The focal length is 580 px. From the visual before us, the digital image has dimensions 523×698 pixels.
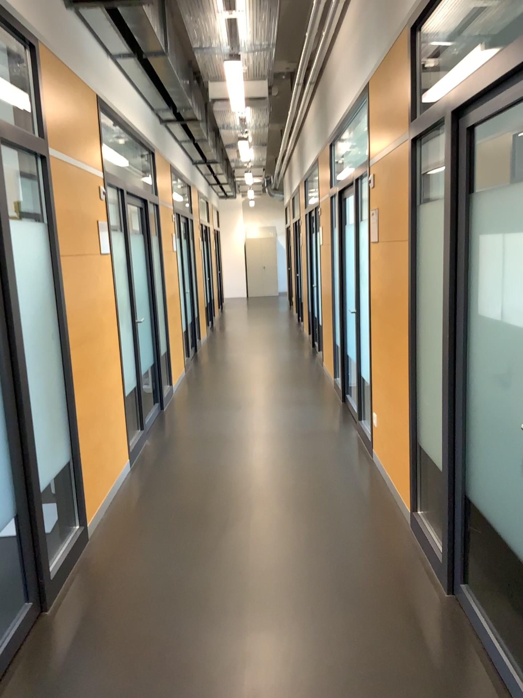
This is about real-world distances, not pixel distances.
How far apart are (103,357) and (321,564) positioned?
1.85 m

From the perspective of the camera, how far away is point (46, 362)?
2824mm

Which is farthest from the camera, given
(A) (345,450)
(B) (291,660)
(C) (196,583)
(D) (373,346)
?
(A) (345,450)

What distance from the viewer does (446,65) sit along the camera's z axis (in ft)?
10.7

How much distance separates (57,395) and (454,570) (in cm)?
207

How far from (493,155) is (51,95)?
2.39 meters

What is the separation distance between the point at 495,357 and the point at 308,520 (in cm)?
168

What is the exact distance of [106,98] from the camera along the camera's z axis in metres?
4.05

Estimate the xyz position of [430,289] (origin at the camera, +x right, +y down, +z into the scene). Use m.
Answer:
(0.79, -0.24, 2.69)

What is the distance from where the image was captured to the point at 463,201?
7.25 ft

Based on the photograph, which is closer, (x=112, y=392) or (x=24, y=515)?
(x=24, y=515)

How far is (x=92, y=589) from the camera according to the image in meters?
2.78

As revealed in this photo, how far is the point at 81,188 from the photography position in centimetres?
332

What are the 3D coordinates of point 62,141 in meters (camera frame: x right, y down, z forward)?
(-1.04, -1.05, 3.07)

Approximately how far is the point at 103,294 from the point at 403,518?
230 cm

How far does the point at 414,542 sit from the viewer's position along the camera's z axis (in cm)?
306

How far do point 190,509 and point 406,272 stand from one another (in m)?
1.91

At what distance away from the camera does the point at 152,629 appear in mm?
2451

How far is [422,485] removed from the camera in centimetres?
330

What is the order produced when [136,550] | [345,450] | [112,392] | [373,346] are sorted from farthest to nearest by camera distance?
1. [345,450]
2. [112,392]
3. [373,346]
4. [136,550]

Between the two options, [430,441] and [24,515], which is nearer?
[24,515]

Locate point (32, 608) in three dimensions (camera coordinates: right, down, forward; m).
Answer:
(-0.98, 1.15, 2.51)

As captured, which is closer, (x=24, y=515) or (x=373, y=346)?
(x=24, y=515)
